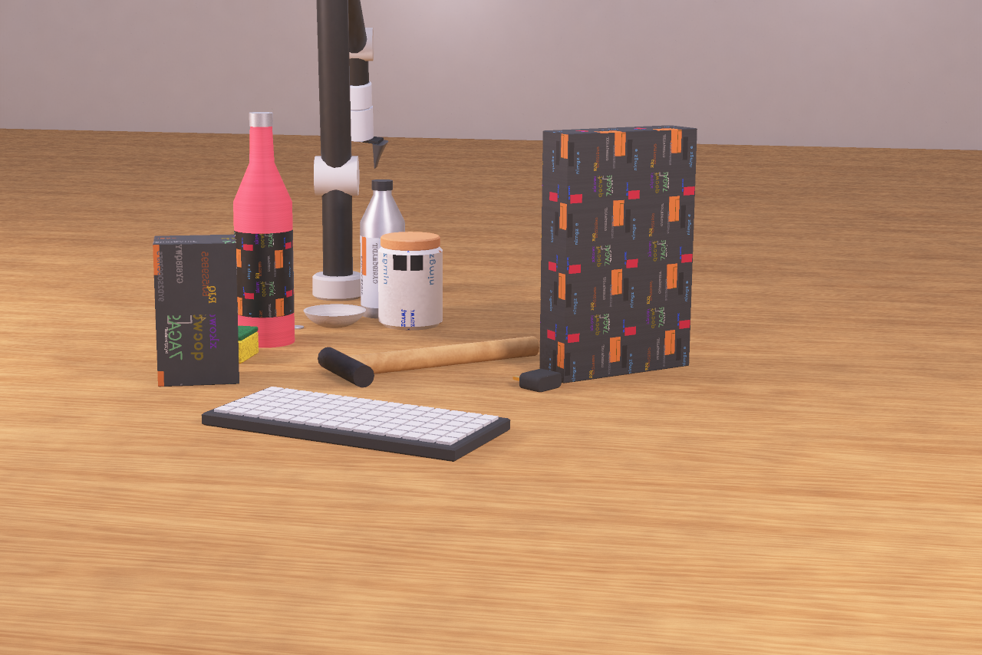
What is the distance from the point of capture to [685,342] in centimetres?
194.1

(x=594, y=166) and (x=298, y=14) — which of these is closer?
(x=594, y=166)

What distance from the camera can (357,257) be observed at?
275.1cm

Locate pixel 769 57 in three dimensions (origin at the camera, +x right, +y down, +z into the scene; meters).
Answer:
(0.875, -0.846, 4.903)

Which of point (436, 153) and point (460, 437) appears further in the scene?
point (436, 153)

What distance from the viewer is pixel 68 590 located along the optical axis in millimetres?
1196

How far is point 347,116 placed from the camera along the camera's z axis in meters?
2.303

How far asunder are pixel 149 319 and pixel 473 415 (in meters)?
0.735

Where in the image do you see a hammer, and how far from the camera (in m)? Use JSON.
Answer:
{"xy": [423, 358], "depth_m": 1.908}

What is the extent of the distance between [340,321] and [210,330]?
1.121ft

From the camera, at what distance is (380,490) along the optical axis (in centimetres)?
144.6

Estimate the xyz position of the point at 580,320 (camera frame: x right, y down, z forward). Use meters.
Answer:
(0.106, -0.009, 1.851)

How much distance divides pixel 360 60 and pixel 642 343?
109.2 centimetres

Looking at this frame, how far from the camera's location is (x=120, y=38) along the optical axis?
5238mm

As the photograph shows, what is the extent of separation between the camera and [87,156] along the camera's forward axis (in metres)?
4.465

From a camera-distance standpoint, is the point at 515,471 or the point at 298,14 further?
the point at 298,14

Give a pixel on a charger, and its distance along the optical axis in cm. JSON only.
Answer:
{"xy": [539, 380], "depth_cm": 180.6}

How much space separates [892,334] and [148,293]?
43.65 inches

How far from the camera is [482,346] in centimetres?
194.9
